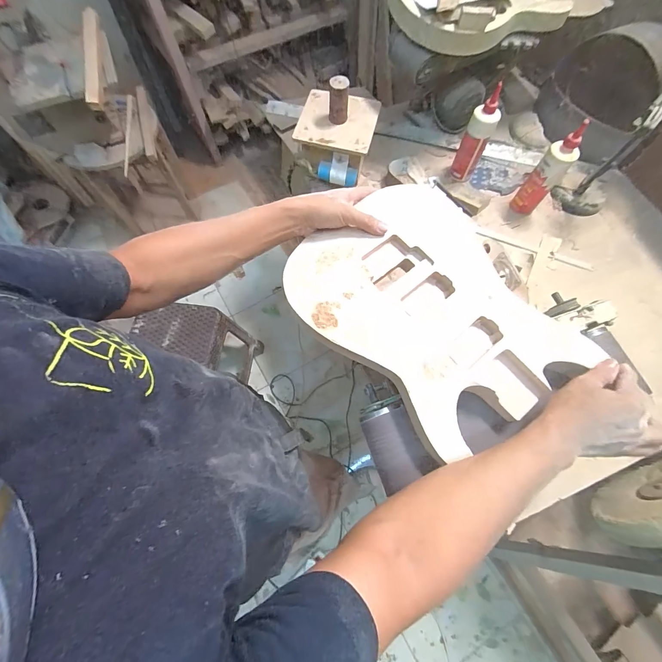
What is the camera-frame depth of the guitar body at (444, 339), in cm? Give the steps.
Edges: (330, 231), (516, 423)
Physical size parallel to the image plane ≈ 37.9 cm
Apparent size = √((516 − 330)² + (423 − 231)²) = 267 px
Focal length ≈ 310 px
Distance = focal length × physical size ÷ apparent size = 310 × 37.9 ÷ 267 = 44.0 cm
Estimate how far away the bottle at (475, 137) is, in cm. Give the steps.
Edges: (502, 81), (454, 179)
Physical size parallel to the image plane ≈ 29.4 cm
Apparent size = √((502 − 454)² + (179 − 81)²) = 109 px
Distance = focal length × physical size ÷ apparent size = 310 × 29.4 ÷ 109 = 83.6 cm
